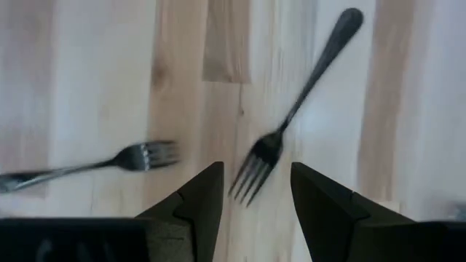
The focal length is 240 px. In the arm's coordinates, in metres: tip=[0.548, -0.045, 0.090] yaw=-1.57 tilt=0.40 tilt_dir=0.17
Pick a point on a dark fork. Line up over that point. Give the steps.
Dark fork: at (269, 148)
Spot straight below the gripper: (255, 158)
Offset right in the image ≈ 0.012 m
Offset up in the image ≈ 0.009 m
Image right, in the arm's axes = (cos(yaw), sin(yaw)) = (cos(-1.57), sin(-1.57)) = (0.001, -1.000)
Image up, in the arm's axes = (-sin(yaw), cos(yaw)) = (1.000, 0.001)
Move = offset right × image right + offset up × image up = 0.012 × (0.001, -1.000) + 0.009 × (1.000, 0.001) = (0.009, -0.012) m
Goal = tip + move = (0.548, -0.045) + (0.009, -0.012) = (0.557, -0.057) m
Length of the move = √(0.009² + (-0.012)²) = 0.015 m
Lined up before moving (within 0.02 m)? 0.015 < 0.02, so yes
